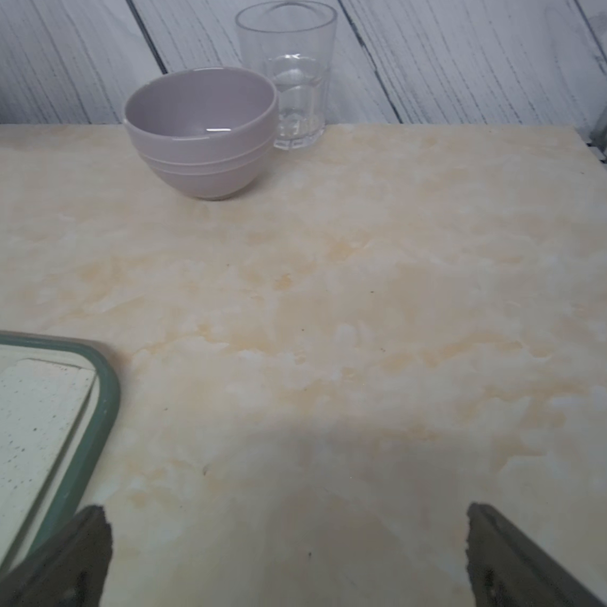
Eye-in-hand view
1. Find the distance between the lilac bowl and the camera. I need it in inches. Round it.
14 inches
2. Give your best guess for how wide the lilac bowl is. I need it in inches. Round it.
4 inches
